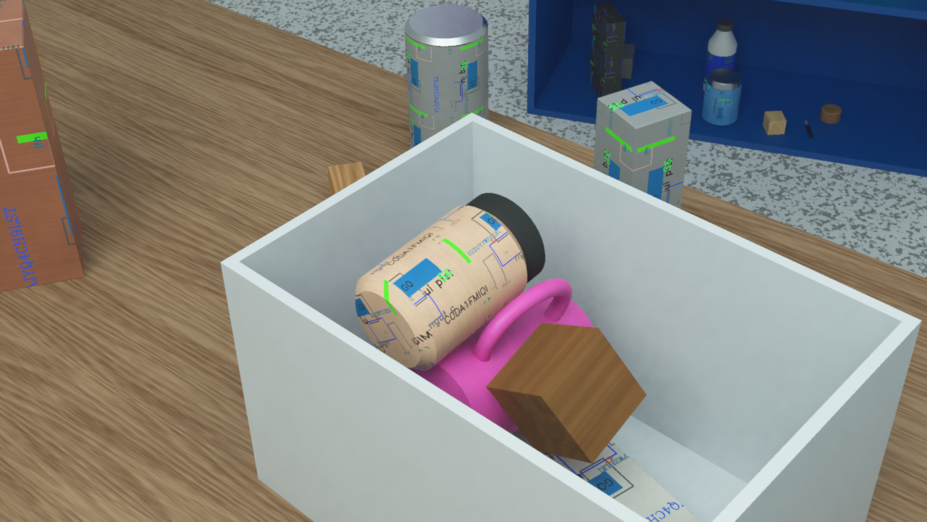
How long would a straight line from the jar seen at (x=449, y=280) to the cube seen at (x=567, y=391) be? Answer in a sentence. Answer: In the real scene, the jar seen at (x=449, y=280) and the cube seen at (x=567, y=391) are separated by 0.083 meters, point to point.
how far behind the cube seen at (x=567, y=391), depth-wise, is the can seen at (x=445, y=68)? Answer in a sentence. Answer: From the viewpoint, the can seen at (x=445, y=68) is farther than the cube seen at (x=567, y=391) by approximately 0.327 meters.
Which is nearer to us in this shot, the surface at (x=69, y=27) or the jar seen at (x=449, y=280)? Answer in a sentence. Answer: In this photo, of the surface at (x=69, y=27) and the jar seen at (x=449, y=280), the one closer to the camera is the jar seen at (x=449, y=280).
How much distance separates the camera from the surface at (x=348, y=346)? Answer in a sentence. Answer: The camera sees the surface at (x=348, y=346) at a depth of 0.609 meters.
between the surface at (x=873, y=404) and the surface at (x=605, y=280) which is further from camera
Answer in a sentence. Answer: Of the surface at (x=873, y=404) and the surface at (x=605, y=280), the more distant from the viewpoint is the surface at (x=605, y=280).
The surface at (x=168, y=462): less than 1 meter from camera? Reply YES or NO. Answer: YES.
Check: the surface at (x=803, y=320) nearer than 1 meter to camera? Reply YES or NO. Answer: YES.
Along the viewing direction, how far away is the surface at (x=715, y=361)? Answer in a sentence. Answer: Relative to the camera, the surface at (x=715, y=361) sits at a depth of 0.721 meters.
